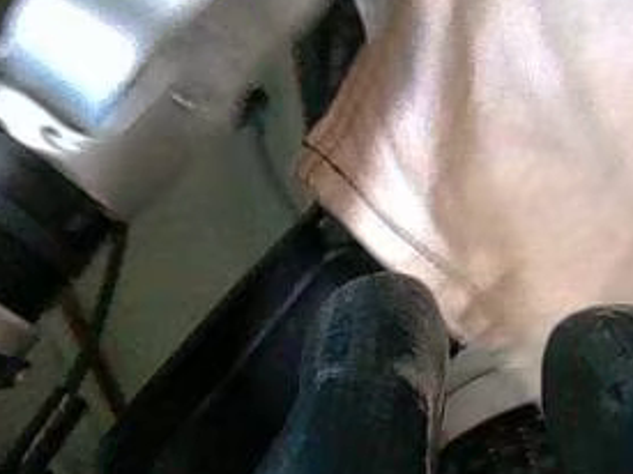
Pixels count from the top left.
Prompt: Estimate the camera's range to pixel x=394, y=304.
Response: 91mm

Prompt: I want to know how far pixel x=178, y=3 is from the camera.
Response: 239mm

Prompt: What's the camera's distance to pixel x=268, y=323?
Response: 688mm

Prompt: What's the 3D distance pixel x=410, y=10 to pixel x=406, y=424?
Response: 230mm

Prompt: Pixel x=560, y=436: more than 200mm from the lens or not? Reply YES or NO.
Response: NO

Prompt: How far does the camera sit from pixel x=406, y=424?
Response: 71mm

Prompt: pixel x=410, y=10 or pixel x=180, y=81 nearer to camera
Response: pixel x=180, y=81

